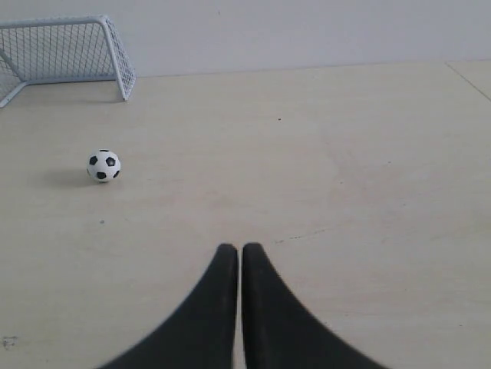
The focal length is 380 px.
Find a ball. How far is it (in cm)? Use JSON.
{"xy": [103, 166], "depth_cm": 41.1}
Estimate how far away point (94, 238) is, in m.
0.365
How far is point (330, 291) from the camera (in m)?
0.306
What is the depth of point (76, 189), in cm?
42.6
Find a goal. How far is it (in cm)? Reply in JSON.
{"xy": [65, 50], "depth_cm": 62.3}
